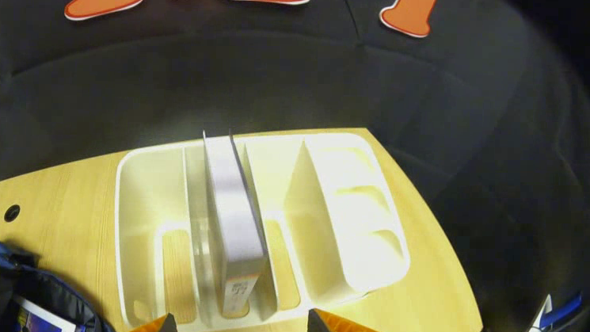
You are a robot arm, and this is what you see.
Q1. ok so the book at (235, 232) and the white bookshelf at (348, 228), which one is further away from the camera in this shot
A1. the white bookshelf

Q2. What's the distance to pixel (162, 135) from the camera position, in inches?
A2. 19.4 in

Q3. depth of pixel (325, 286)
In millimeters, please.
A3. 311 mm

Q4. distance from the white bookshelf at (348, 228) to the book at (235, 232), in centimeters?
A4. 16.8 cm

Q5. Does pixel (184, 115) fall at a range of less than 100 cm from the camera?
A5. yes

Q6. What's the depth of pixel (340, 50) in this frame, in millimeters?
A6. 437 mm

